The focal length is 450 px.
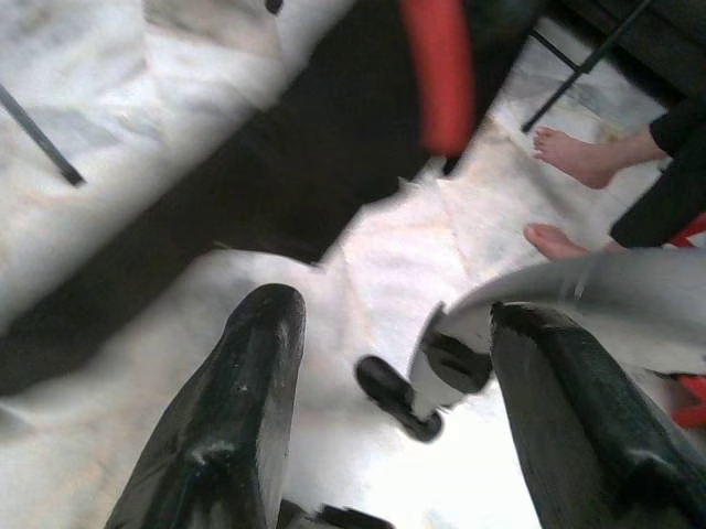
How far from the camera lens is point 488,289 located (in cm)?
40.3

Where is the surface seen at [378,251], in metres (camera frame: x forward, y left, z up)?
(0.947, -0.050, 0.031)

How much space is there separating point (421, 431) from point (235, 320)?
0.750 meters

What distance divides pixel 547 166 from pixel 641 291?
1045mm

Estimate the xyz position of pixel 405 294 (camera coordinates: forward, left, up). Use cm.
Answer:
(92.9, -10.5, -5.9)

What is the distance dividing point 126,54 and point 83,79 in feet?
0.361

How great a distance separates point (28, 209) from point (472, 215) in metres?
0.915

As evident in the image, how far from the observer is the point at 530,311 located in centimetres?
8.9

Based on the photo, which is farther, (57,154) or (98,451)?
(57,154)

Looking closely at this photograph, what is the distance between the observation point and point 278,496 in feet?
0.234

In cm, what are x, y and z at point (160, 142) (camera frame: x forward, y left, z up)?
(90.5, 39.7, 25.3)

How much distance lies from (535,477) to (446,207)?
1.005 m

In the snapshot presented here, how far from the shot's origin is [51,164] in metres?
0.840

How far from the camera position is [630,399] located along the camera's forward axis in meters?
0.063

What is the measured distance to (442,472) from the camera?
2.583 ft

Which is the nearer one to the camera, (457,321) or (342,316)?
(457,321)

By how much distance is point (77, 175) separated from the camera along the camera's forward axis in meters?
0.834

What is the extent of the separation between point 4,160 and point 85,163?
13.4 centimetres

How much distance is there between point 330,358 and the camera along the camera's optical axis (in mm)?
822

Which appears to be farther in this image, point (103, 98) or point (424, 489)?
point (103, 98)

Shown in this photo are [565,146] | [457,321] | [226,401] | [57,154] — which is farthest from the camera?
[565,146]

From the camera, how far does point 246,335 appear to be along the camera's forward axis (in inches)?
2.87

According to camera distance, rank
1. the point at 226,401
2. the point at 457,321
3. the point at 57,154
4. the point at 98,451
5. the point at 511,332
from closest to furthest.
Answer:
the point at 226,401
the point at 511,332
the point at 457,321
the point at 98,451
the point at 57,154
